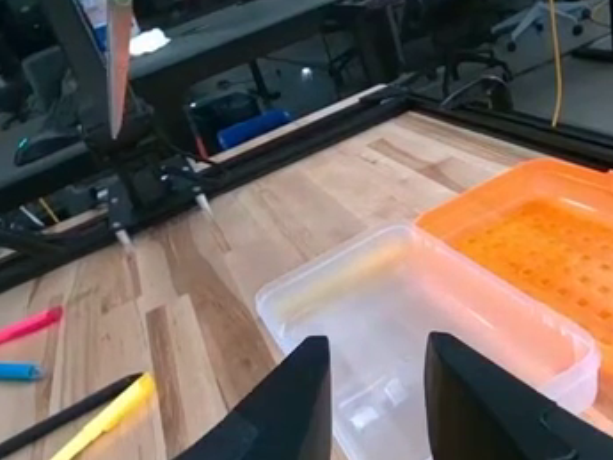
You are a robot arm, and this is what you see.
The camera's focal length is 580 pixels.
Q: Distance of the surface at (585, 66) from the lens? (in centimetres)
A: 336.9 cm
Q: Distance of the surface at (418, 265) from the lens? (in centimetres)
A: 44.4 cm
Q: Distance of the surface at (542, 29) from the lens? (in centimetres)
A: 388.3 cm
Q: Distance of the surface at (279, 329) from the lens? (in centimetres)
A: 42.2 cm
Q: Distance of the surface at (587, 288) from the lens? (in centimetres)
A: 36.0 cm
Q: Distance of the surface at (237, 325) from the lens? (in centimetres)
A: 46.7 cm
